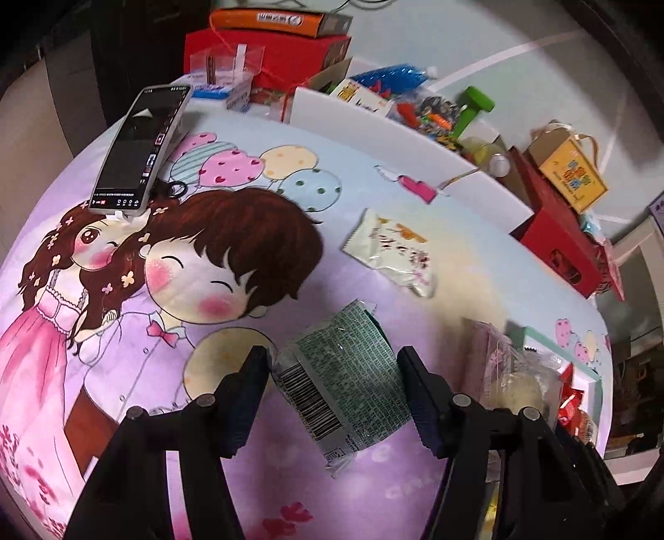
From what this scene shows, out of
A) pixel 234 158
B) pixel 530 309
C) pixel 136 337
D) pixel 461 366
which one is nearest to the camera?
pixel 136 337

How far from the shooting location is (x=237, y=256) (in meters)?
0.192

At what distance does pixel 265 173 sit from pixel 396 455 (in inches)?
11.06

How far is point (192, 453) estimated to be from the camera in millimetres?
50

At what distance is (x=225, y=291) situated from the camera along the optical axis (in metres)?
0.177

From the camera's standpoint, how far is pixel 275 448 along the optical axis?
0.144 meters

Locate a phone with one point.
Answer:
(139, 146)

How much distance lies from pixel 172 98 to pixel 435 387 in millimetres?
339

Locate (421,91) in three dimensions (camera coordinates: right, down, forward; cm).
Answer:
(20.7, -44.5, 43.0)

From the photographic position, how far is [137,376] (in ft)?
0.445

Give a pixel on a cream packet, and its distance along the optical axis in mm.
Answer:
(392,254), 214 mm

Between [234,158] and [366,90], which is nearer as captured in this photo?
[234,158]

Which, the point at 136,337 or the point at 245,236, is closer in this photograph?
the point at 136,337

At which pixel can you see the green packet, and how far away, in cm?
(345,382), 10.2 cm

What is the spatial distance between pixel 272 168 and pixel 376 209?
4.57 inches

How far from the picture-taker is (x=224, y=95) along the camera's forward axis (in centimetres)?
29.4

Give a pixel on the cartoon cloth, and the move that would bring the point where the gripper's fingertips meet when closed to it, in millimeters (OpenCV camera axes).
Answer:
(125,353), offset (-152, 15, 8)

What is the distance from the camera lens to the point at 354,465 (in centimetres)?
15.2

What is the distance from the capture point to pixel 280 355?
0.349 ft

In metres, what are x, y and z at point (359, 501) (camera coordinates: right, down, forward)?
(0.021, 0.161, 0.139)

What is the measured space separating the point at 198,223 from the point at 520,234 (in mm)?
507
